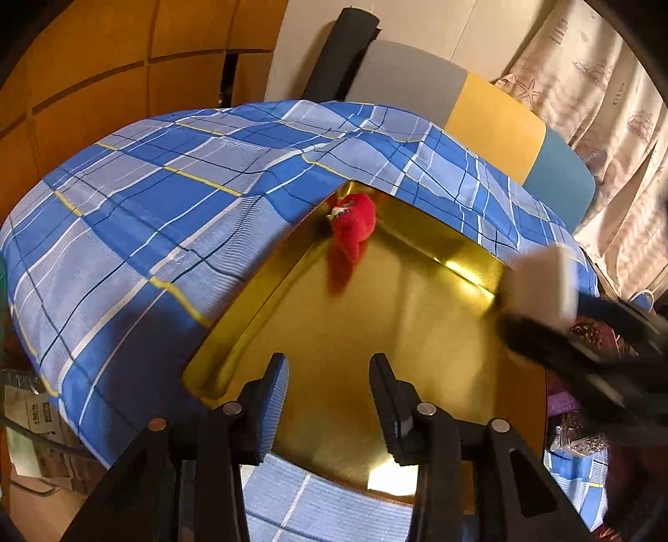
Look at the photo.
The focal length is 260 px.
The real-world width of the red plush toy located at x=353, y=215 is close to 4.5 cm.
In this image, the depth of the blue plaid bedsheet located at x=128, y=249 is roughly 20.6 cm.
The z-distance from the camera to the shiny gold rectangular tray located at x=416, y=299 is 25.7 cm.
